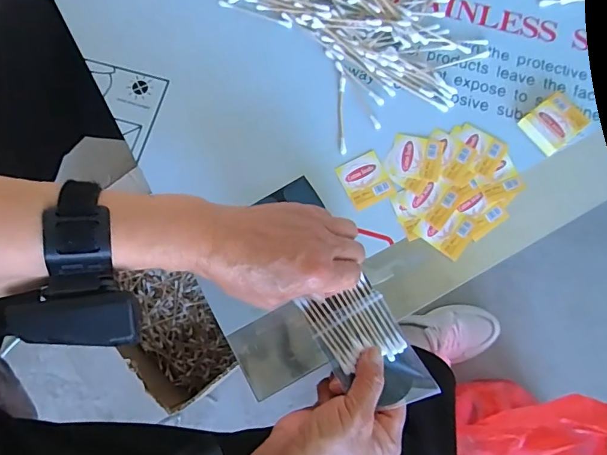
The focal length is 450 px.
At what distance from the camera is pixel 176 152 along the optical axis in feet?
1.318

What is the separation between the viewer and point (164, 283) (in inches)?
29.01

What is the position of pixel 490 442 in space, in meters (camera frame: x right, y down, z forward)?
(0.233, 0.268, 0.564)

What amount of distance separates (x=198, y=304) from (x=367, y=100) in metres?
0.465

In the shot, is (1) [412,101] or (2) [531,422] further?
(2) [531,422]

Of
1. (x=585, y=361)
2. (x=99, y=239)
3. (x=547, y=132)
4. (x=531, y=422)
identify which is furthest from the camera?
(x=585, y=361)

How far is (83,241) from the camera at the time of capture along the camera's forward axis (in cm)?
25.4

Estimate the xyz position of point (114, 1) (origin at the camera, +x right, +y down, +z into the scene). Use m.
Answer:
(-0.183, -0.218, 0.432)

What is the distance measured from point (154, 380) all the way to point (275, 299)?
0.434m

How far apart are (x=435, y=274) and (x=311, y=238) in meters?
0.126

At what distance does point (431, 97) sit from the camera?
1.350 ft

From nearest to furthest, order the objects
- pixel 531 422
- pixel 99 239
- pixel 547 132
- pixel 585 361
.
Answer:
pixel 99 239, pixel 547 132, pixel 531 422, pixel 585 361

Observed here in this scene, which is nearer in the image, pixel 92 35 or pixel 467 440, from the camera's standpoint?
pixel 92 35

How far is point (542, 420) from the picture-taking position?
1.802ft

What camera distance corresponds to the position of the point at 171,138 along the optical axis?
0.405 metres

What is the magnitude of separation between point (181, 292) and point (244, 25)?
454 mm

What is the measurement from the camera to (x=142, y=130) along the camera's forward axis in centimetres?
40.3

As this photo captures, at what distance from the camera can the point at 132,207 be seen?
10.95 inches

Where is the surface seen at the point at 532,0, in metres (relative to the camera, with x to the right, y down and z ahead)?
(0.219, -0.216, 0.435)

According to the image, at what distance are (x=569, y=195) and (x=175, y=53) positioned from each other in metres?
0.377

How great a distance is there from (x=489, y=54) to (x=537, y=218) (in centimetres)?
15.8

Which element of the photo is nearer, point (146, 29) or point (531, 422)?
point (146, 29)

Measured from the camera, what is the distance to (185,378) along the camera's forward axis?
0.736 meters
